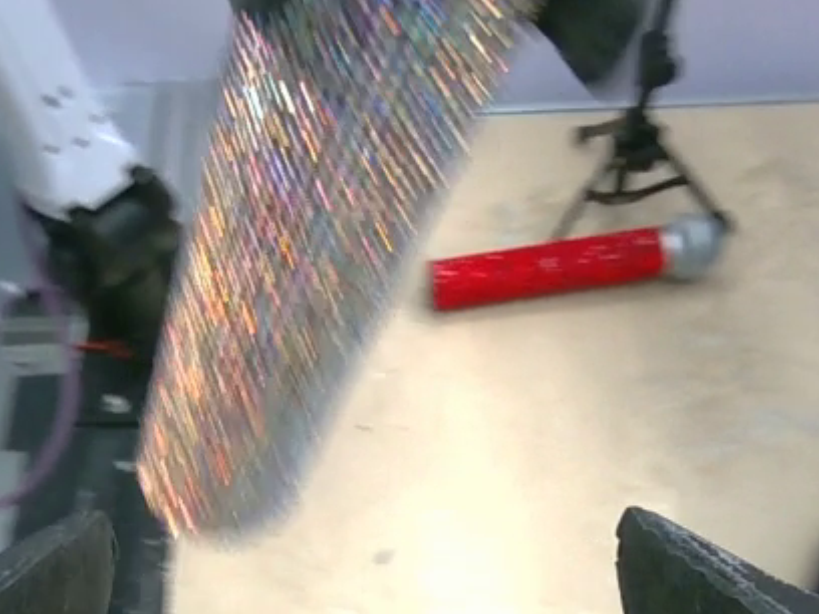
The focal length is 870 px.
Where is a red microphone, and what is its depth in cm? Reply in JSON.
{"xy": [669, 251], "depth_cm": 66.5}
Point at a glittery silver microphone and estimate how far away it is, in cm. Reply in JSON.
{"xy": [362, 73], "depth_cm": 12.3}
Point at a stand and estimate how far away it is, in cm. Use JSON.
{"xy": [639, 151], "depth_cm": 68.3}
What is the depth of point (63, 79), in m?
0.510
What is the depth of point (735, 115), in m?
0.800
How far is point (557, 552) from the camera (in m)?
0.573
